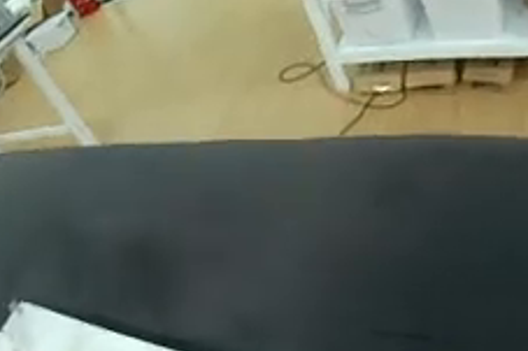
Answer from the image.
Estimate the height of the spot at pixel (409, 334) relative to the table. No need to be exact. 0mm
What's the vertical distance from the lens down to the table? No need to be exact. 272mm
